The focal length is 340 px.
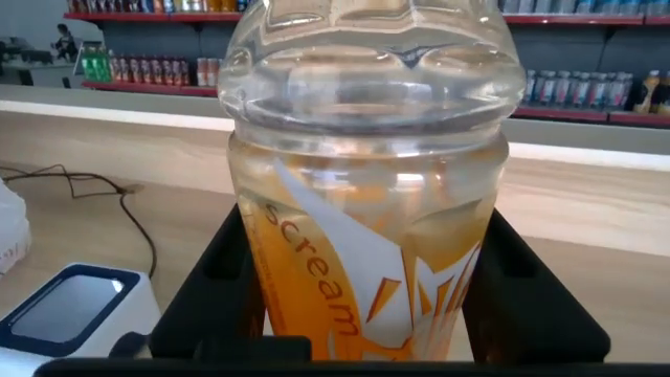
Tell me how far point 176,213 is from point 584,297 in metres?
0.551

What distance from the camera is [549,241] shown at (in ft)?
1.467

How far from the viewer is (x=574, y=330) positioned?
6.4 centimetres

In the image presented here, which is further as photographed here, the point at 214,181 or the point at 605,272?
the point at 214,181

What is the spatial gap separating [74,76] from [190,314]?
2.385 m

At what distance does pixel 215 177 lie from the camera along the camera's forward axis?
59.5 cm

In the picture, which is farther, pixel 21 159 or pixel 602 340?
pixel 21 159

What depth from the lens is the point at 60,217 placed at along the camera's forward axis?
0.533 meters

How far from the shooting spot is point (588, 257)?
42.0 centimetres

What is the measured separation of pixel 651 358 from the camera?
1.049 feet

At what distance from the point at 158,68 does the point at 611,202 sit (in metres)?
2.038

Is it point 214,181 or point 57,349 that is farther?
point 214,181

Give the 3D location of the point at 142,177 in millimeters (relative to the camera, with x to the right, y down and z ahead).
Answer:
(-366, -26, 650)

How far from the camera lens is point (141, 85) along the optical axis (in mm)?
1858

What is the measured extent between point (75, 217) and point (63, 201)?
81 mm

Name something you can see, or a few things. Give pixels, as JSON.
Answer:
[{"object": "orange bottle", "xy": [366, 209]}]

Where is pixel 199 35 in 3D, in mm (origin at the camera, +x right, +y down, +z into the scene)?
(-761, -877, 1909)

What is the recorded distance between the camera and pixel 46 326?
26.5 cm
